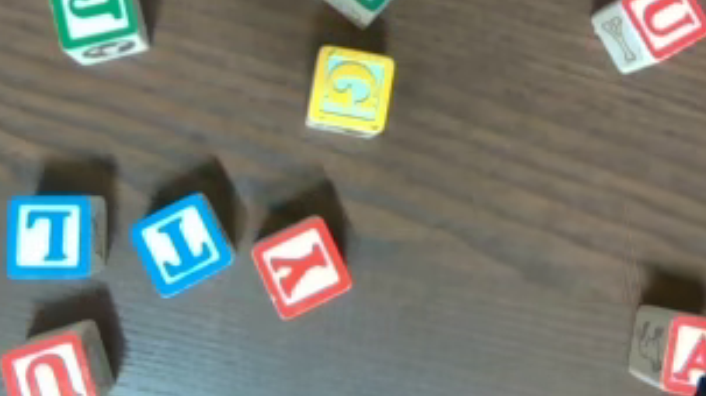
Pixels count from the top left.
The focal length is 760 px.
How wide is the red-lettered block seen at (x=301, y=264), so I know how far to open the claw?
roughly 31 millimeters
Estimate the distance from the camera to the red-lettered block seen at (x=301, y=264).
roughly 286 millimeters
